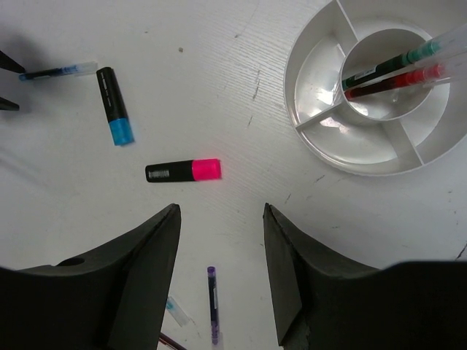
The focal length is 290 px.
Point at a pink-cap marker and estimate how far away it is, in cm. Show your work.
Location: (182, 170)
Edges: (182, 161), (184, 181)
Size in the image = √((184 − 182)² + (181 − 161)²) = 20 px
Real size ≈ 2.6 cm
Distance from the camera = focal length × real size / size in the image = 290 × 2.6 / 20 = 37.7 cm
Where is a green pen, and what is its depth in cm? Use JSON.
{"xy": [387, 64], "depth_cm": 20.9}
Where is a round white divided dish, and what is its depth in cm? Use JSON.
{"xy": [379, 156], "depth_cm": 29.0}
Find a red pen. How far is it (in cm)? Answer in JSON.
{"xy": [394, 79], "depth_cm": 20.6}
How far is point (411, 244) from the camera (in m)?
0.314
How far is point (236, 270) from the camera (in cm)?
38.1
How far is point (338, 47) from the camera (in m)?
0.288
